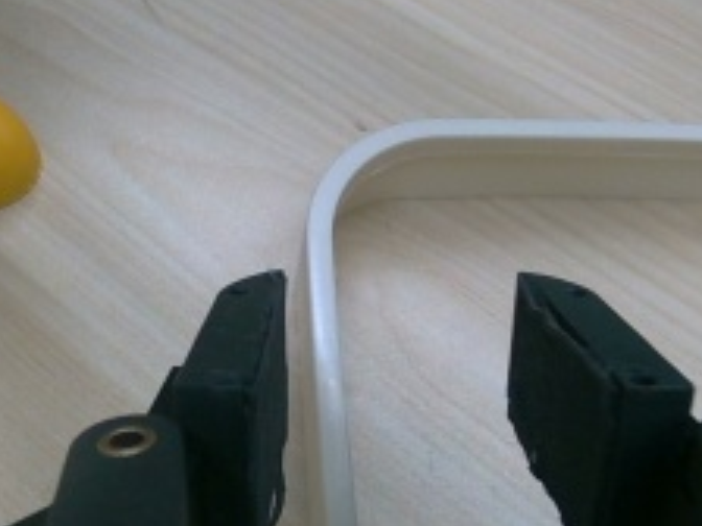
The real-world distance between point (148, 299) and point (242, 302) is approximately 3.5 inches.
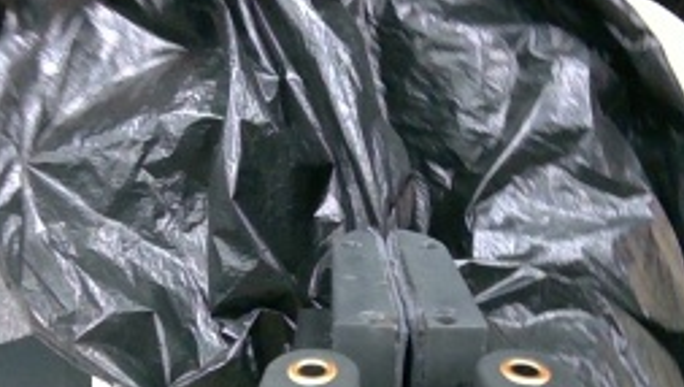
The real-world distance between point (331, 377) and point (298, 69) is approximately 3.2 inches.
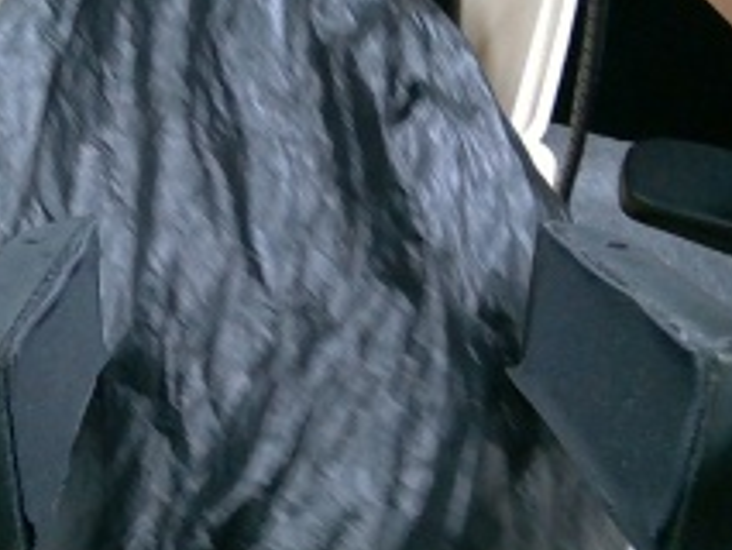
The real-world distance between point (235, 245) and the bag @ (245, 252) is approximately 0.1 inches.
